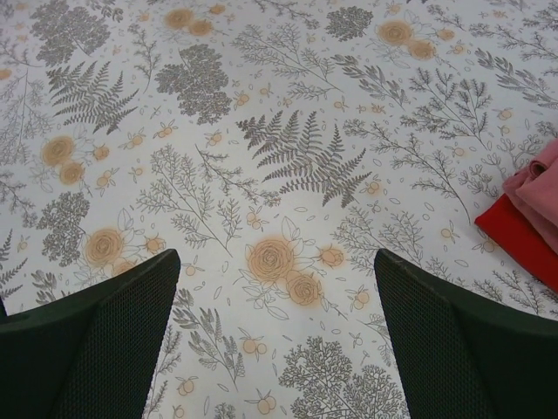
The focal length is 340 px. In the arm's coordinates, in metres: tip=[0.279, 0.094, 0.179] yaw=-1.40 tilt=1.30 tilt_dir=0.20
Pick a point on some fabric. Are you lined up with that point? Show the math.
Fabric: at (502, 222)
Going straight down, the gripper lands at: (296, 314)
Error right in the picture ≈ 0.177 m
Error up in the picture ≈ 0.069 m
Picture right, in the arm's axes = (cos(yaw), sin(yaw)) = (cos(-1.40), sin(-1.40)) = (0.170, -0.985)
Picture up, in the arm's axes = (-sin(yaw), cos(yaw)) = (0.985, 0.170)
Move = error right × picture right + error up × picture up = 0.177 × (0.170, -0.985) + 0.069 × (0.985, 0.170) = (0.098, -0.163) m
New position = tip + move = (0.279, 0.094) + (0.098, -0.163) = (0.377, -0.069) m
Distance to move = √(0.098² + (-0.163)²) = 0.190 m
Lined up (within 0.02 m)? 0.190 ≥ 0.02, so no
